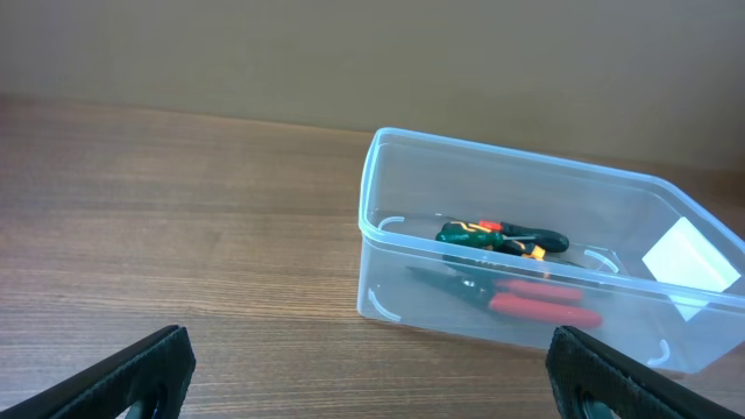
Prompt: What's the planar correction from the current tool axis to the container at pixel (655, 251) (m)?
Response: right by 0.290 metres, down by 0.135 metres

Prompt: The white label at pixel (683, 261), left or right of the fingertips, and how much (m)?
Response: right by 0.290 metres

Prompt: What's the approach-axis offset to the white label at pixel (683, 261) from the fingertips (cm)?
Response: 22.3 centimetres

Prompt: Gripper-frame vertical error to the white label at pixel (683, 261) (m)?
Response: down by 0.124 metres

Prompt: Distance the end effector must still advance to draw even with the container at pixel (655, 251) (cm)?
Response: 25.7 centimetres

